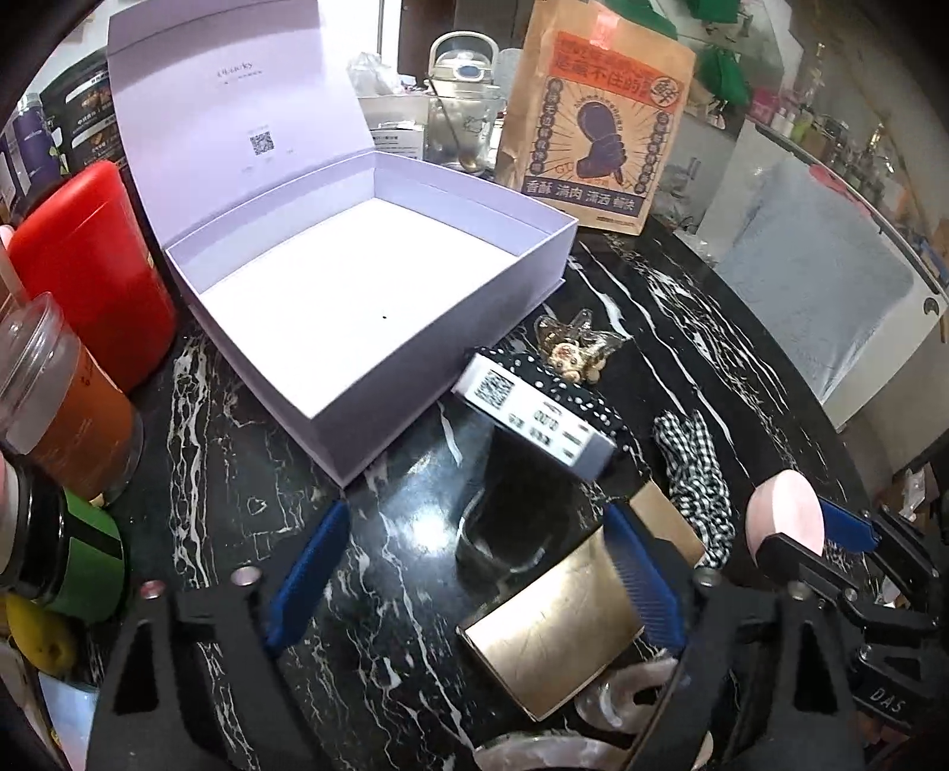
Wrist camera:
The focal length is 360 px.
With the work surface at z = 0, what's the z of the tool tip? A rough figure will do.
I'd estimate 40 mm.

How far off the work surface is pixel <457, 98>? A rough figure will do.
It's 95 mm up.

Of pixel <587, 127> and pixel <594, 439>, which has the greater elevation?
Pixel <587, 127> is higher.

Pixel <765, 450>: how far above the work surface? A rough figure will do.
Its height is 0 mm.

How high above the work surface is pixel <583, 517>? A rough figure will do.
It's 0 mm up.

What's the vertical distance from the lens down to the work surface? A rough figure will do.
It's 167 mm up.

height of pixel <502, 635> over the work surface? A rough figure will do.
It's 38 mm up.

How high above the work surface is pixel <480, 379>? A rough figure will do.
Its height is 81 mm.

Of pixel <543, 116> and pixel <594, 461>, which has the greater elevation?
It's pixel <543, 116>.

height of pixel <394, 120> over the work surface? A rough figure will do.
It's 77 mm up.

